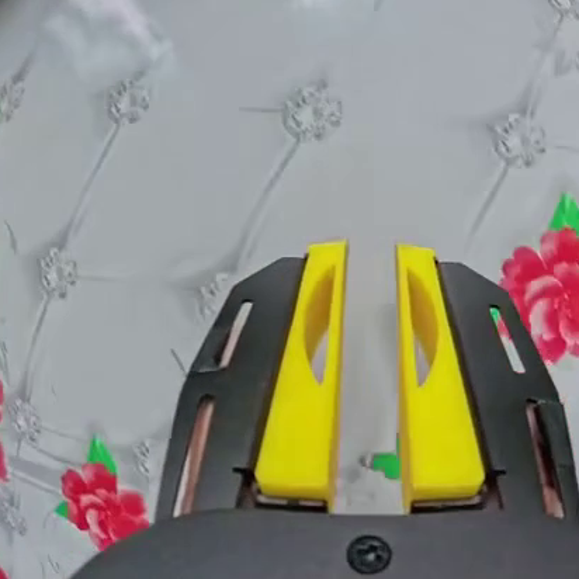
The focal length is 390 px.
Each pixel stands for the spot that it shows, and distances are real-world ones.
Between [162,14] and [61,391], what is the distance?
0.248 meters

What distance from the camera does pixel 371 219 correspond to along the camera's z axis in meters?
0.199

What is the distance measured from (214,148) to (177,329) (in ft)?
0.335

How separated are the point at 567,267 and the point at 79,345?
29.3cm

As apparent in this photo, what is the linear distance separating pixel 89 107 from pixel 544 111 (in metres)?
0.280

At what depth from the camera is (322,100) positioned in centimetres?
19.9

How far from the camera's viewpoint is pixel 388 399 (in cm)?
20.4

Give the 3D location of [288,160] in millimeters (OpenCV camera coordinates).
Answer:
(-2, -68, 205)

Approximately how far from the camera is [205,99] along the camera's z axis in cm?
21.1

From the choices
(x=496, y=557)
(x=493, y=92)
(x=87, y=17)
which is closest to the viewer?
(x=496, y=557)

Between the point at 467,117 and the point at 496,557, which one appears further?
the point at 467,117

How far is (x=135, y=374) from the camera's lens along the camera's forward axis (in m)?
0.228

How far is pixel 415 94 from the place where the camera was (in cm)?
19.0

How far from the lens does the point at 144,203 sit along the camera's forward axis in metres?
0.220

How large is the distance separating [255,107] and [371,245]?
10.0 cm

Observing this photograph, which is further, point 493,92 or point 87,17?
point 87,17

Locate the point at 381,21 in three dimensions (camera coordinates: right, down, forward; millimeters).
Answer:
(47, -154, 190)

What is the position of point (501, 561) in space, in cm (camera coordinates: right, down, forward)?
(2.7, 4.0, 4.4)

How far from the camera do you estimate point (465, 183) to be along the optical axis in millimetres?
189

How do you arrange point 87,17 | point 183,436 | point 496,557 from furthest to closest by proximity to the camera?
point 87,17, point 183,436, point 496,557

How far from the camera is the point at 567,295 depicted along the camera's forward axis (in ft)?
0.598

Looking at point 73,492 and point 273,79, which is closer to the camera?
point 273,79

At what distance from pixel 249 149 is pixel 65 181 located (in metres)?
0.125
